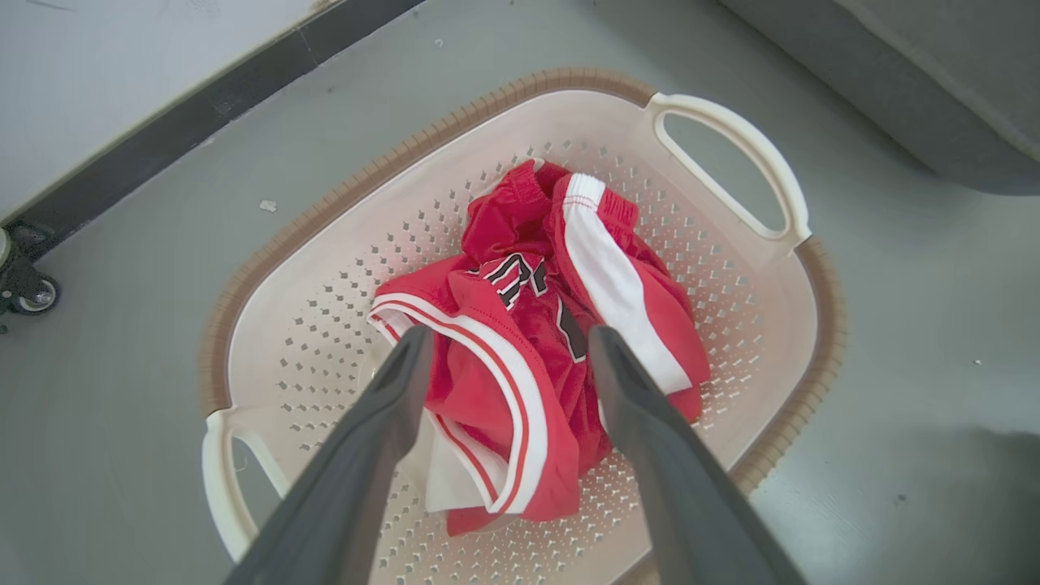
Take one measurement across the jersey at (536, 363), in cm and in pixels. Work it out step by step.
Physical size ≈ 17.5 cm
Edge pixels: (453, 256), (606, 454)
Size in the image = √((606 − 453)² + (454 − 256)²) = 250 px
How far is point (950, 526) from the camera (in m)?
0.310
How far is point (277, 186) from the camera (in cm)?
37.9
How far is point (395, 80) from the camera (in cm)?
42.0
